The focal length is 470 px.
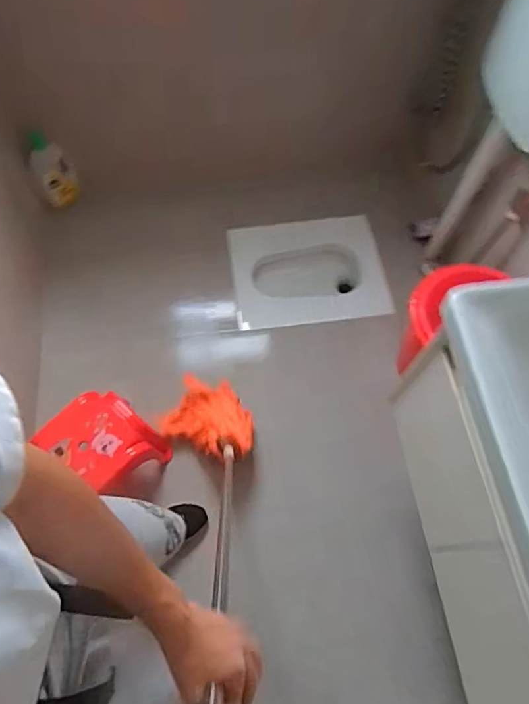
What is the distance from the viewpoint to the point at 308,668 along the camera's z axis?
4.228 ft

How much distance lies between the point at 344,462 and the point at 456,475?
31.6cm

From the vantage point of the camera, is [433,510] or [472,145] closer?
[433,510]

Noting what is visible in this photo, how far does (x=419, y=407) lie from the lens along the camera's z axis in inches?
54.96

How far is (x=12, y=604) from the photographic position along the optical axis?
0.963 ft

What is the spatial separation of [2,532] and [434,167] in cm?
182.4

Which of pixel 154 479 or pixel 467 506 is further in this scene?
pixel 154 479

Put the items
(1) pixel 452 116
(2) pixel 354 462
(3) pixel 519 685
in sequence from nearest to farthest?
(3) pixel 519 685 → (2) pixel 354 462 → (1) pixel 452 116

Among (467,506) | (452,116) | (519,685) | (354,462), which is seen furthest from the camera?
(452,116)

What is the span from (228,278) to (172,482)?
2.708 feet

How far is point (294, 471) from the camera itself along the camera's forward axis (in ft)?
4.919

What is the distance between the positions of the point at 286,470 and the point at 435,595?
1.719 feet

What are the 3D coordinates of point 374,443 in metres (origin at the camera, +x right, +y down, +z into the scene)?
(0.331, 0.277, 1.443)

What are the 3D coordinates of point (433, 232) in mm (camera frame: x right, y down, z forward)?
(617, -440, 1753)

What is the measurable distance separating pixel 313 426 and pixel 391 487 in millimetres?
289

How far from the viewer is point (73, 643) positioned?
0.467 metres

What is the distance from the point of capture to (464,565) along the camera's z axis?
4.105 feet

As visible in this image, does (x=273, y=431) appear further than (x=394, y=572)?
Yes

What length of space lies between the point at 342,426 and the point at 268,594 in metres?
0.541

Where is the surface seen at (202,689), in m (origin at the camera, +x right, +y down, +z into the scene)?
(-0.066, 0.357, 0.500)

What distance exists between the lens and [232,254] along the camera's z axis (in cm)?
191.4

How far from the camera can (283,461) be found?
1510 mm

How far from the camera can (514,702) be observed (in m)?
1.049
